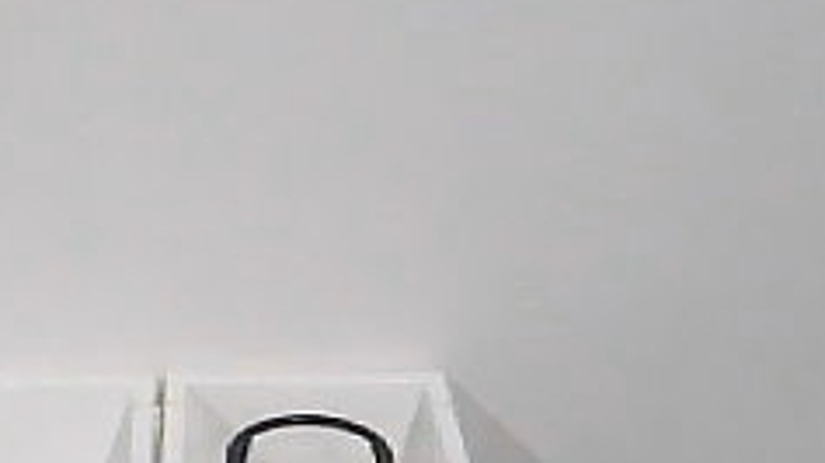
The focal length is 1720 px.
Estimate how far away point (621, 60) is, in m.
0.87
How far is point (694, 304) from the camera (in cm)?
92.3
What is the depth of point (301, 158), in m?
0.89
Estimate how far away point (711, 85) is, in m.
0.88
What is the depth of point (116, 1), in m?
0.85
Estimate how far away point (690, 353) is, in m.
0.94
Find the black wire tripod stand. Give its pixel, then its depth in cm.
(304, 461), 94.5 cm
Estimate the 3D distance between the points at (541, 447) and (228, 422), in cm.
17.8
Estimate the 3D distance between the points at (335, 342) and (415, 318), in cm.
4.6
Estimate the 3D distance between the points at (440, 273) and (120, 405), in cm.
18.8
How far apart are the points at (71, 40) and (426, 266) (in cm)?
22.3
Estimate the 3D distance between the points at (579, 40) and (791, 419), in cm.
25.7
